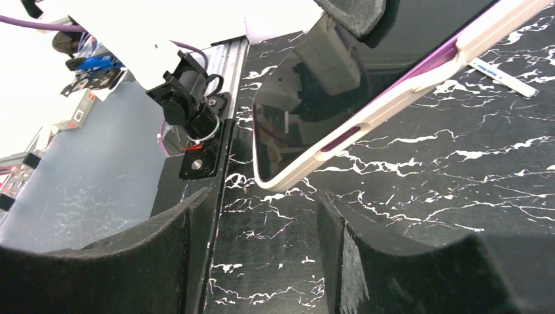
Along the gripper's pointing direction, the white marker lies ahead of the fingertips by 9.7 inches.
The white marker lies to the gripper's right.
